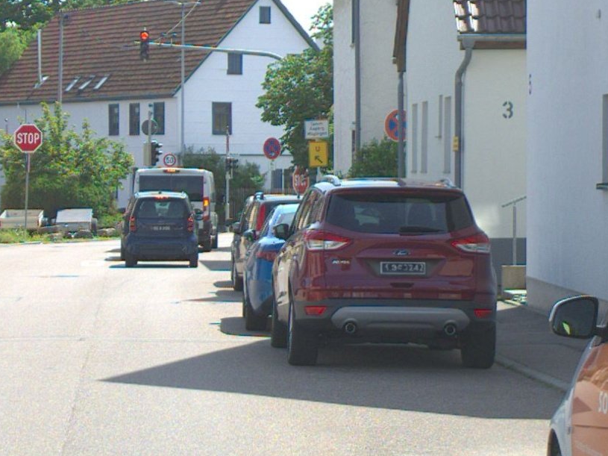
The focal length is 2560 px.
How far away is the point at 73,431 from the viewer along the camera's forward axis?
1603 centimetres

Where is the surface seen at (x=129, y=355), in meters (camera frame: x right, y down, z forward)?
(-1.63, 1.18, 23.80)

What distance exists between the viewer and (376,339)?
74.7ft

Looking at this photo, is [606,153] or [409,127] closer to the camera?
[606,153]

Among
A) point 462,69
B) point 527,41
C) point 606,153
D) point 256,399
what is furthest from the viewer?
point 462,69

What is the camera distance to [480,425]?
1716 cm

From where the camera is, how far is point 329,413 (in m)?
17.8

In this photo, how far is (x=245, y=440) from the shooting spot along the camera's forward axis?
15691 millimetres

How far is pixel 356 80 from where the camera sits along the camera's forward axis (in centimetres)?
6214

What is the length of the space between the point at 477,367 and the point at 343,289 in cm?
165

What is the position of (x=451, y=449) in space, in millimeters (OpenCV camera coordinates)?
(887, 1326, 15461)

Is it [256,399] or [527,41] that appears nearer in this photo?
[256,399]

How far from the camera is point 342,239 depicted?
876 inches

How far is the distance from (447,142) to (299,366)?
2100cm

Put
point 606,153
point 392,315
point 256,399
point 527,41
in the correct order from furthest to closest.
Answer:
point 527,41
point 606,153
point 392,315
point 256,399

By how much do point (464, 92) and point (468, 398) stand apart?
21418 mm

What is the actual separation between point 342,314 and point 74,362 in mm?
2475

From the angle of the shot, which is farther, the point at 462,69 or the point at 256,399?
the point at 462,69

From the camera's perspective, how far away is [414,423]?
17251 millimetres

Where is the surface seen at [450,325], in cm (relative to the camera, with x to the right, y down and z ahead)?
(126, 83, 2212)

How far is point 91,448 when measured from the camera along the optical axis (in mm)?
15021

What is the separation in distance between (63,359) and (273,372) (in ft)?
7.40

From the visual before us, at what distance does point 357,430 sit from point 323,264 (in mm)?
5970
